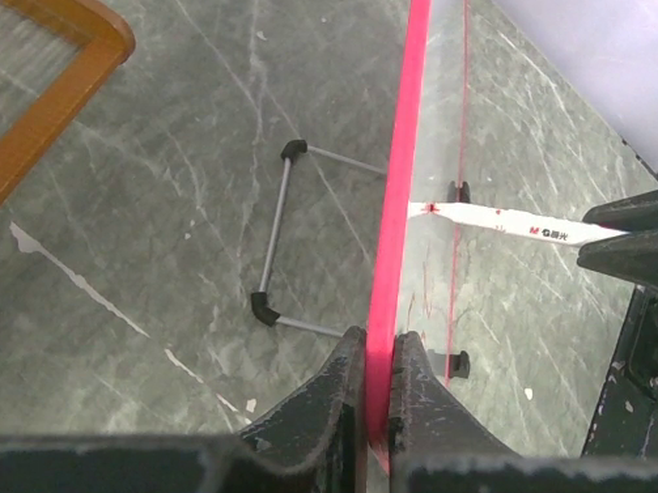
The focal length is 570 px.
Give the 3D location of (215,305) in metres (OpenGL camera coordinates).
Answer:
(-0.073, -0.039, -0.386)

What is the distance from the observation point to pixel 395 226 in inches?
5.49

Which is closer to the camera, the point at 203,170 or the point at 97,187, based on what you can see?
the point at 97,187

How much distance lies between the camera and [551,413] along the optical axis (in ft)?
1.540

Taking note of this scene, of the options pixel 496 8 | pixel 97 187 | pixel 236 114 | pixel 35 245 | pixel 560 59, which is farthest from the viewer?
pixel 560 59

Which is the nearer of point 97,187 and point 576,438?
point 97,187

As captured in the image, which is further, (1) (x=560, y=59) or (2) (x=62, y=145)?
(1) (x=560, y=59)

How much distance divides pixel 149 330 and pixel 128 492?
34.4 centimetres

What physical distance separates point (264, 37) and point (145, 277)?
0.805 feet

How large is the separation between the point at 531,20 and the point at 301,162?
480mm

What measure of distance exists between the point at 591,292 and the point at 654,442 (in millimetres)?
161

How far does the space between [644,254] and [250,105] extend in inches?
13.52

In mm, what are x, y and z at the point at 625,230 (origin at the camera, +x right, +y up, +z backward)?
(116, 6, -206)

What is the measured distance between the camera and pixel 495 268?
1.679 feet

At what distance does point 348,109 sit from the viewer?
1.682 feet

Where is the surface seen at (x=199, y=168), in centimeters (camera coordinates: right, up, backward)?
(-9.0, 5.6, -42.4)

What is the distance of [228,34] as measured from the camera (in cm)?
48.9

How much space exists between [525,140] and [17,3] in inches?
18.60

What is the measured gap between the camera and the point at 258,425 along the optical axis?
0.087m

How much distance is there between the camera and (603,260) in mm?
206

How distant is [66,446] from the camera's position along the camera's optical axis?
3.6 cm

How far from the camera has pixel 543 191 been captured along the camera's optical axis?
59.5 cm

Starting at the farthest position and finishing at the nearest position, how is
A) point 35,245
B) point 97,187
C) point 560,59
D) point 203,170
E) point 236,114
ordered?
point 560,59
point 236,114
point 203,170
point 97,187
point 35,245
